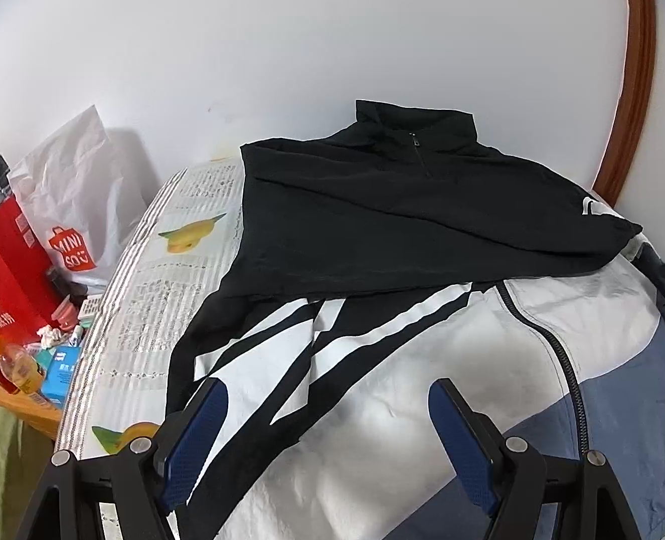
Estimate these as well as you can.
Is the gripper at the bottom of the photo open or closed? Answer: The gripper is open.
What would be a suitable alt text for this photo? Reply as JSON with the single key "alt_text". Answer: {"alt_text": "A black, white and blue jacket lying on a fruit-print cloth, with two gripper fingers in front of it"}
what depth is the white shopping bag seen at (77, 193) at
(in inches) Answer in a sentence. Answer: The image puts the white shopping bag seen at (77, 193) at a depth of 13.6in.
what is distance between the bed sheet seen at (173, 273) and pixel (195, 78)
(in inches) Answer in a sentence. Answer: Going straight from the bed sheet seen at (173, 273) to pixel (195, 78) covers 13.0in.
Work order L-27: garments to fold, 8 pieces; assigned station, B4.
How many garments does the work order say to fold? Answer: The work order says to fold 8 pieces.
Please tell me whether the large jacket seen at (383, 213) or pixel (142, 293) is farther from the camera. Answer in a sentence. Answer: Of the large jacket seen at (383, 213) and pixel (142, 293), the more distant from the viewpoint is the large jacket seen at (383, 213).
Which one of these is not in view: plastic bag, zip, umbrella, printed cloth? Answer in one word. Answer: Umbrella
